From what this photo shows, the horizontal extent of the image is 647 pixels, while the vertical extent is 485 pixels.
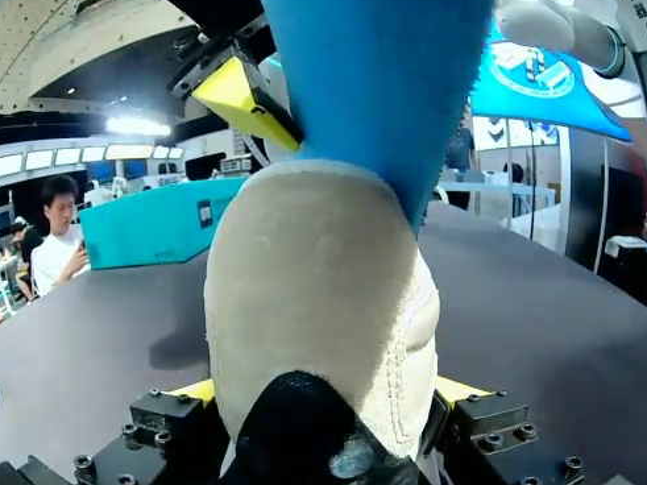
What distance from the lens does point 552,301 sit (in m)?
0.210

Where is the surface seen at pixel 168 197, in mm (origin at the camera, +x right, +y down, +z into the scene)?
(-267, -84, 424)

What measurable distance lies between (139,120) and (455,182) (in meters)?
6.447

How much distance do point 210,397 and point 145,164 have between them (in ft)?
22.023

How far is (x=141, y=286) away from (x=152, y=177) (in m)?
5.919

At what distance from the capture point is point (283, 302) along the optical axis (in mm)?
68

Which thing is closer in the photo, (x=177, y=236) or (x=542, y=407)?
(x=542, y=407)

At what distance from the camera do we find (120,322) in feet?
0.800

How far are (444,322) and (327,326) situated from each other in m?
0.181

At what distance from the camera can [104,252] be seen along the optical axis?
1.521 feet

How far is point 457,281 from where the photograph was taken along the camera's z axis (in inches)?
11.28

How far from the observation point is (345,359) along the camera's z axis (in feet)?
0.206

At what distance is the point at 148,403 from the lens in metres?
0.063

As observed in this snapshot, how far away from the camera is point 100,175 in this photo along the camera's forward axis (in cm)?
426.5

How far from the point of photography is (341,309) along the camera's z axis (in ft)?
0.215

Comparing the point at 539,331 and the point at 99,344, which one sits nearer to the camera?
the point at 539,331

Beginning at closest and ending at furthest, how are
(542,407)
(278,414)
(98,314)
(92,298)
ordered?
(278,414) < (542,407) < (98,314) < (92,298)

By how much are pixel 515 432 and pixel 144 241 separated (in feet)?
1.849

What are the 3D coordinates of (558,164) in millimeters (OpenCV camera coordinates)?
(2569, -963, 2189)

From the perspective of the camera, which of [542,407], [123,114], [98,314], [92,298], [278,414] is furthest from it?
[123,114]

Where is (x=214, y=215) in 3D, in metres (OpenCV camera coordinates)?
(-0.237, -0.062, 0.573)

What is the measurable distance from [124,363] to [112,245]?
406 mm
